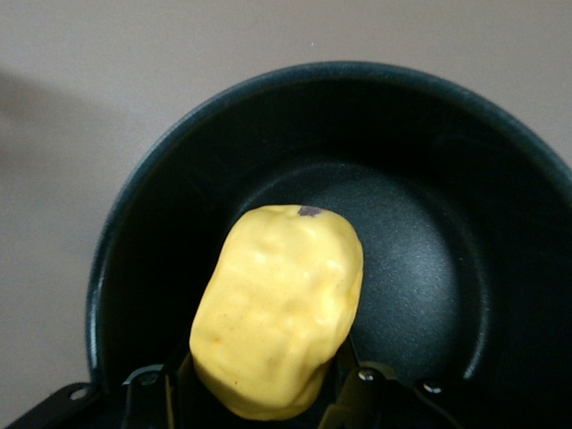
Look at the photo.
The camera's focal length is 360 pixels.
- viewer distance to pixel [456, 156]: 136 mm.
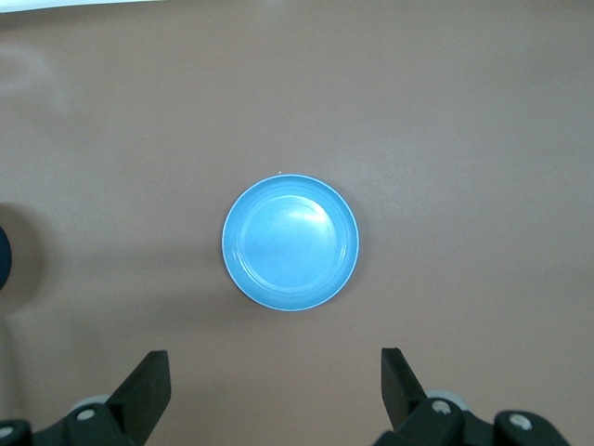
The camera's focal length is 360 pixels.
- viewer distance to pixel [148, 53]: 535 mm.
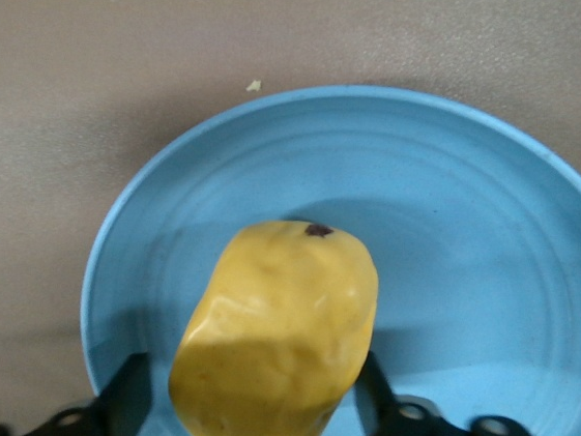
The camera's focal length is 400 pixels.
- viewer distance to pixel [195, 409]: 132 mm.
